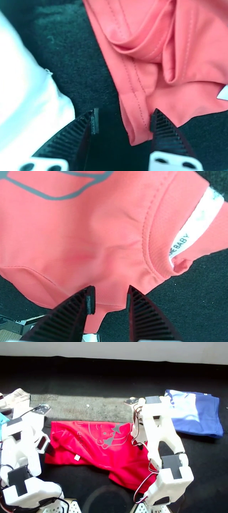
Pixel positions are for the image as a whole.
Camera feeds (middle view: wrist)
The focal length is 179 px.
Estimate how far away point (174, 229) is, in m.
0.109
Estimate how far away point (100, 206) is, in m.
0.116
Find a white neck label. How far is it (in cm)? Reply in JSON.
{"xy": [200, 219], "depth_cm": 10.3}
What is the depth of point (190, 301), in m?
0.196
